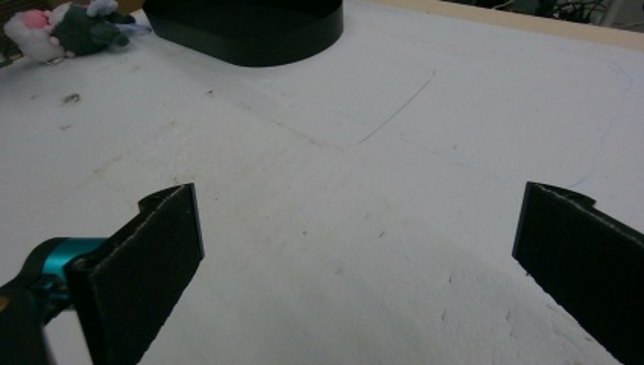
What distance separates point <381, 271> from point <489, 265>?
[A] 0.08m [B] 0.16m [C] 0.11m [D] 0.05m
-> [D] 0.05m
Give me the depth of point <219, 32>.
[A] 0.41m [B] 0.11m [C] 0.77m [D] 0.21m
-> [A] 0.41m
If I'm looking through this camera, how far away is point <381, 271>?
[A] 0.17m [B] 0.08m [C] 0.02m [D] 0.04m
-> [A] 0.17m
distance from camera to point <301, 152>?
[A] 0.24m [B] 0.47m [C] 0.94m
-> [A] 0.24m
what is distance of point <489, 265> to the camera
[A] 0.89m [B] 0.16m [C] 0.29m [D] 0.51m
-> [B] 0.16m
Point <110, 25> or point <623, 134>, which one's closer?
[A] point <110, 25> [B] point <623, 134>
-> [B] point <623, 134>
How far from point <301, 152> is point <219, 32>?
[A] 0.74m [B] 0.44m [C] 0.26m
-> [C] 0.26m
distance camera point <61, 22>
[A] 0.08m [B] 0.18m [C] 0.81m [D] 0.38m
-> [D] 0.38m
